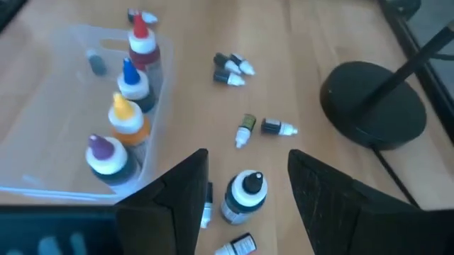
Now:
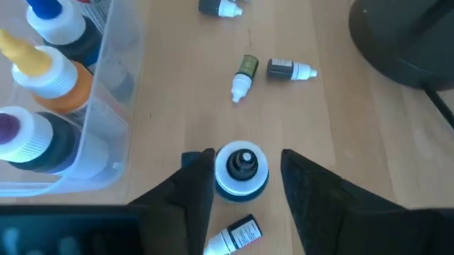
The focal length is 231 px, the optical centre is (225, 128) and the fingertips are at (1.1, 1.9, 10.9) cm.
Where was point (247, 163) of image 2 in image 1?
[258, 179]
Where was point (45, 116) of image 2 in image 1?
[122, 145]
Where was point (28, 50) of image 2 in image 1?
[126, 104]
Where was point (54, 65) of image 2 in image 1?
[136, 113]
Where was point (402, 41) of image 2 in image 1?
[355, 114]
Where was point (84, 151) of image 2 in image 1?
[142, 172]
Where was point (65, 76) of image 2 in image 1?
[139, 121]
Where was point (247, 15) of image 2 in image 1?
[249, 85]
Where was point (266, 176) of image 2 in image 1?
[265, 195]
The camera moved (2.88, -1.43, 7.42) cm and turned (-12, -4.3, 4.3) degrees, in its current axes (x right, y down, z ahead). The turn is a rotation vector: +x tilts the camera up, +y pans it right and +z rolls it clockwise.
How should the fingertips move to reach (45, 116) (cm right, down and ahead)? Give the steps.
Match in image 1: (122, 145)
Lens distortion: small
With the camera's turn undone = (122, 145) rotated by (12, 4.3, -4.3) degrees = (142, 104)
Shift in x = 142 - 45 = 97 px
Pixels from centre = 142 - 225 = -83 px
Depth = (focal length * move right - pixels from centre * move ahead) / shift = (231 * 2.88 - (-83) * 7.42) / 97 = (665.28 - (-615.86)) / 97 = 1281.14 / 97 = 13.2 cm
Right of the camera = (x - centre x) * depth / focal length = (45 - 225) * 13.2 / 231 = -10.3 cm
Down from the camera = (y - centre y) * depth / focal length = (116 - 128) * 13.2 / 231 = -0.7 cm
From the fingertips = (right, down, depth) - fingertips = (-10.3, -0.7, 13.2) - (1.1, 1.9, 10.9) = (-11.4, -2.6, 2.3) cm
Would the fingertips close on that exact spot? no
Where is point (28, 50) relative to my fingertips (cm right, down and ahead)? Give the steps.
Match in image 1: (126, 104)
Lens distortion: small
With the camera's turn undone = (126, 104) rotated by (12, 4.3, -4.3) degrees = (139, 62)
Shift in x = 139 - 28 = 111 px
Pixels from centre = 139 - 225 = -86 px
Depth = (focal length * move right - pixels from centre * move ahead) / shift = (231 * 2.88 - (-86) * 7.42) / 111 = (665.28 - (-638.12)) / 111 = 1303.4 / 111 = 11.7 cm
Right of the camera ≈ -10.2 cm
Down from the camera ≈ -4.0 cm
From the fingertips = (right, down, depth) - fingertips = (-10.2, -4.0, 11.7) - (1.1, 1.9, 10.9) = (-11.3, -5.9, 0.8) cm
Would the fingertips close on that exact spot? no
